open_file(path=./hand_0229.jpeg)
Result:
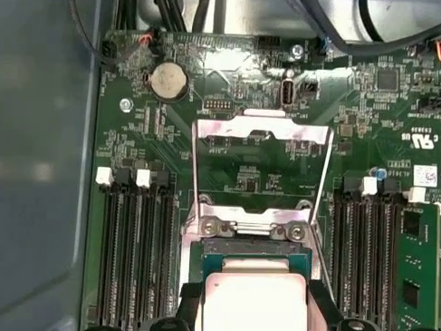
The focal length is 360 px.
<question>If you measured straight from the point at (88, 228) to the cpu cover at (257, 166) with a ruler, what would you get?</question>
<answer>~9.8 cm</answer>
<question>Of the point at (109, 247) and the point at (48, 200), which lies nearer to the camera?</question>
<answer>the point at (48, 200)</answer>
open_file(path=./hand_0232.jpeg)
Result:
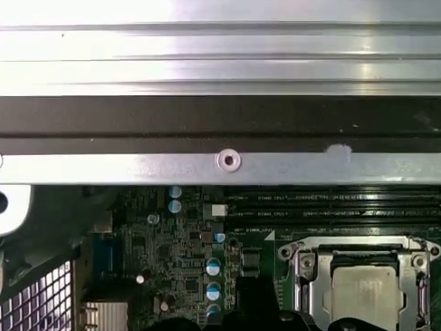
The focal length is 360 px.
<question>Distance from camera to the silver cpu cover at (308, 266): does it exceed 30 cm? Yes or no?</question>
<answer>no</answer>
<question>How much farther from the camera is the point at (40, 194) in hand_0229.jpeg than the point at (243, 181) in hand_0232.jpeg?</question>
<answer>8.1 cm</answer>
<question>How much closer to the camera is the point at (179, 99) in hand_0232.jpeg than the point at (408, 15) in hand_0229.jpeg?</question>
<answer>13.8 cm</answer>
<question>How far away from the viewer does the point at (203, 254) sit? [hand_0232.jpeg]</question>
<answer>~22.5 cm</answer>
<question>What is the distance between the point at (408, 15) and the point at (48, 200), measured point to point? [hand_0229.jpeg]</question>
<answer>~22.5 cm</answer>
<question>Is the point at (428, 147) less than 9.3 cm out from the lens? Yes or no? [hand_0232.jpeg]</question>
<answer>yes</answer>
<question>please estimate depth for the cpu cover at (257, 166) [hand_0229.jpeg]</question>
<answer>~19.8 cm</answer>
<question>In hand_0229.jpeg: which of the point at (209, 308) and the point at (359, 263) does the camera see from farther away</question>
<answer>the point at (359, 263)</answer>
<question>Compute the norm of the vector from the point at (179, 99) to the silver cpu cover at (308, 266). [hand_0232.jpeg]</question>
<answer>~17.4 cm</answer>
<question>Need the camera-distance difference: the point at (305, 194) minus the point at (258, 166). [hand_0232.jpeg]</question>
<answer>~14.6 cm</answer>
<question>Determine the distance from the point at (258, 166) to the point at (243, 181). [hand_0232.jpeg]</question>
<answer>~0.4 cm</answer>
